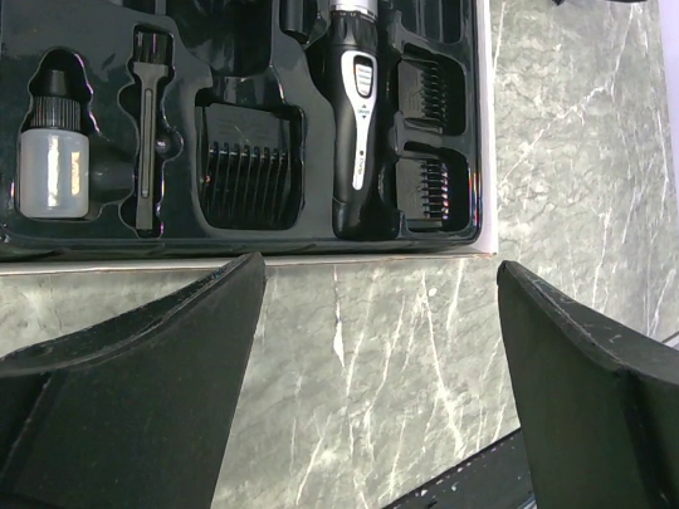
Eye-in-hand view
which way to nudge the arm for the small bottle, left or right
The side of the gripper that the small bottle is on is the left.
How far past the fingertips, in the pointing direction, is the black-and-silver hair clipper in millimeters?
For the fingertips to be even with the black-and-silver hair clipper, the arm must advance 150 millimeters.
Give the lateral move that would center the gripper on the black-and-silver hair clipper. (in millimeters)
Compared with the fingertips, the black-and-silver hair clipper sits off to the side by 22 millimeters left.
I need the approach-axis distance from the fingertips to the small bottle. (in millimeters)
The gripper's remaining advance to be level with the small bottle is 40 millimeters.
